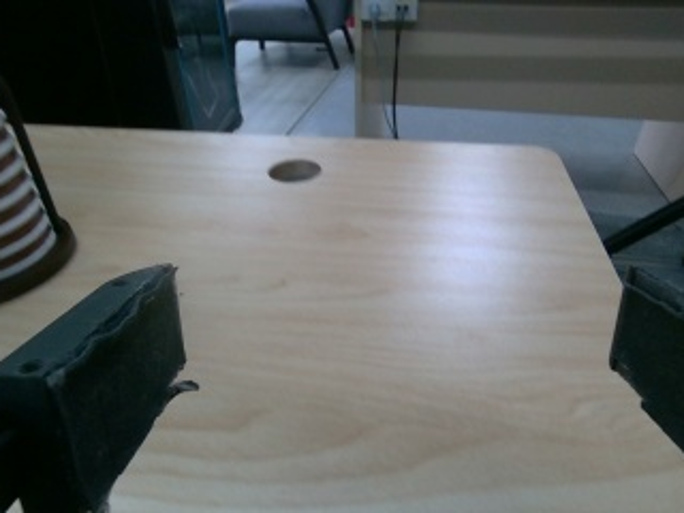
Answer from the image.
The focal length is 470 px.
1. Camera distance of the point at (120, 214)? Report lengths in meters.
~0.380m
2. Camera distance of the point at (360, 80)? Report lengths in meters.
~1.579m
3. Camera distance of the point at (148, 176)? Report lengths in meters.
~0.438m
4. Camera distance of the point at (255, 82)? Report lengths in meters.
~3.131m
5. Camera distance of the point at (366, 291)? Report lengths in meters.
~0.292m
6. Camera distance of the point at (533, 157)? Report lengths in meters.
~0.448m
